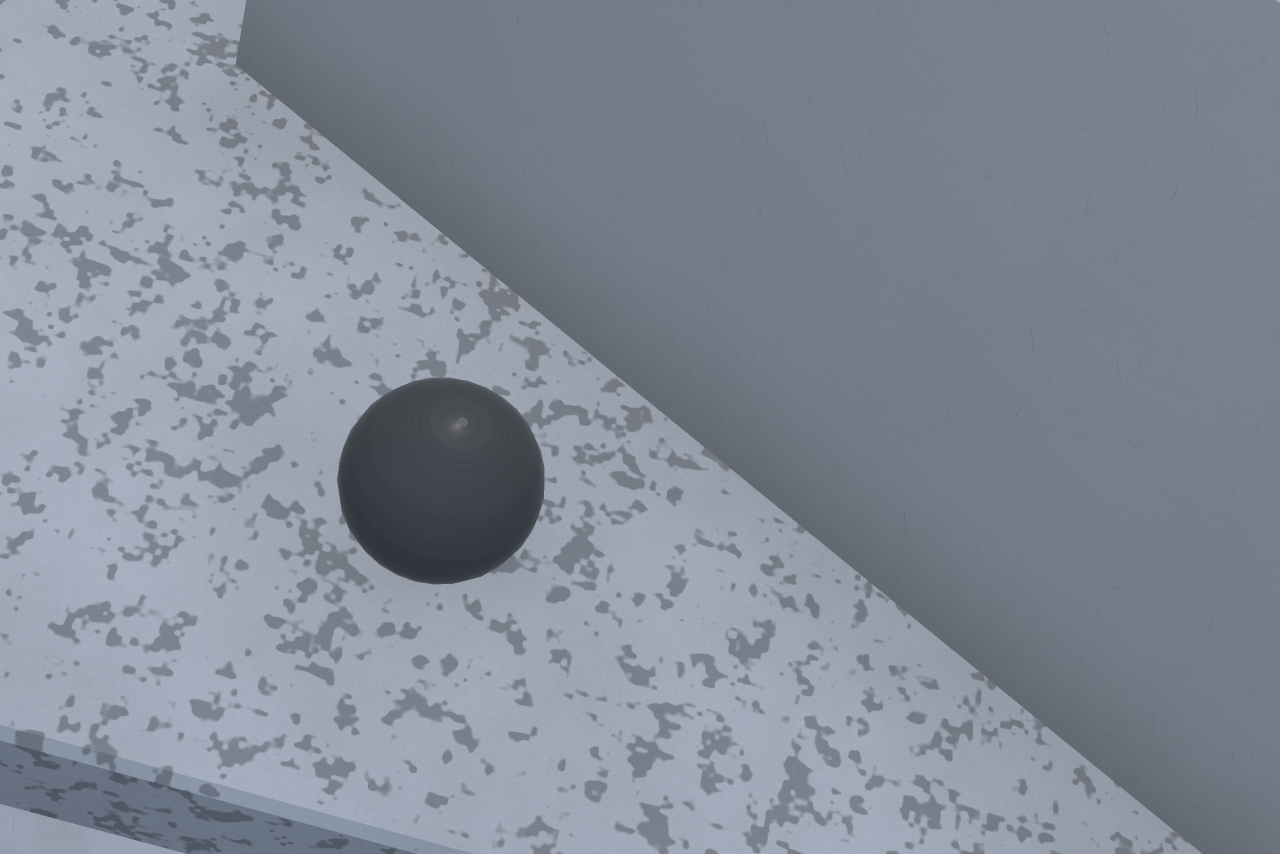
Depth reading at the ball at pixel x=441, y=480 (centimeters)? No need to be exact. Digits only. Answer: 38
How far does the ball at pixel x=441, y=480 sit from pixel x=939, y=172 (centimeters)? No need to be exact. Digits only. Answer: 11
Is pixel x=939, y=172 at a shallower depth than pixel x=380, y=114? Answer: yes
